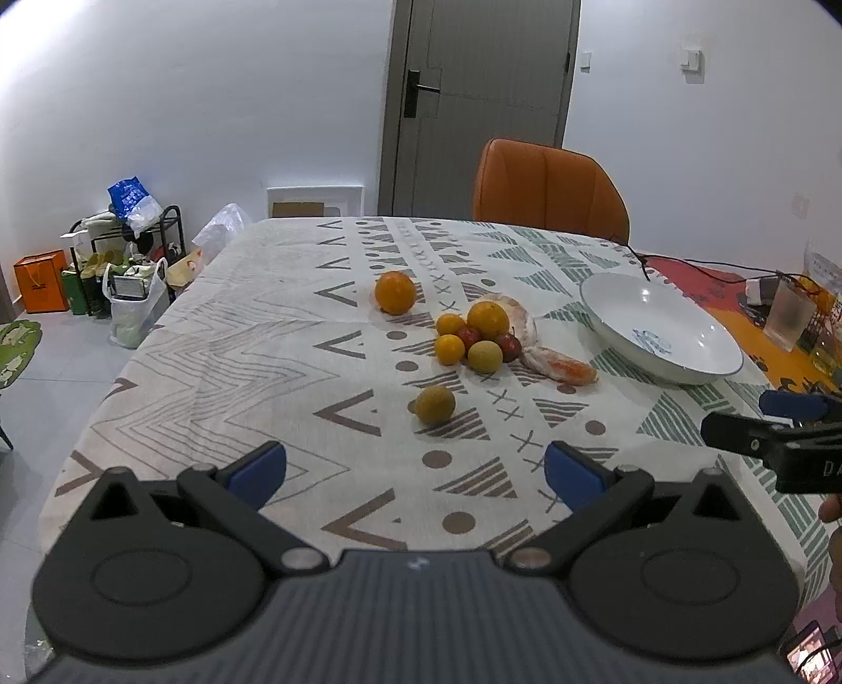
> Estimate the brownish-green round fruit @ (437, 402)'s real width, not how big it looks in the image. I need it in centimetres. No need to be exact.
3 cm.
> How far is the rack from me, looking through this camera, in centimetres? No need to be exact.
154 cm.
> Give me the range from the camera to the brownish-green round fruit @ (437, 402). I need it in centimetres. No need to be exact.
26 cm.
> Depth to the white plate, please. I need it in centimetres. No need to be exact.
41 cm.
